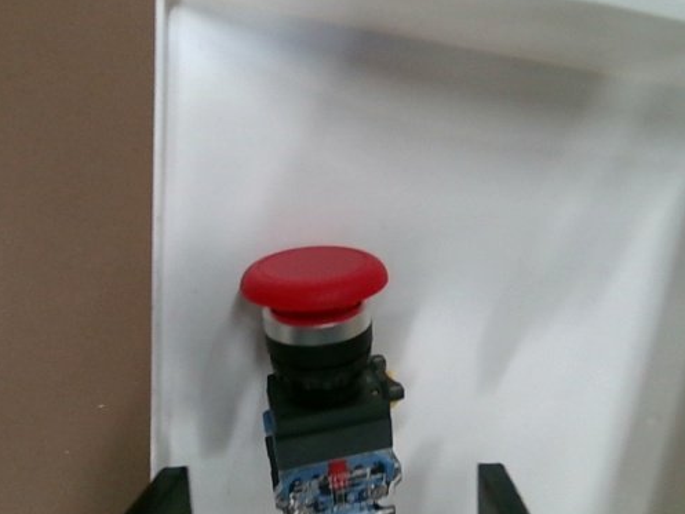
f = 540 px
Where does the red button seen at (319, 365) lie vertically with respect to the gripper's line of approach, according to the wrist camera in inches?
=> 1.6 inches up.
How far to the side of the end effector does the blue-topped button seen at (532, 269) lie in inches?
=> This photo doesn't show any blue-topped button.
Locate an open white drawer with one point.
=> (546, 212)
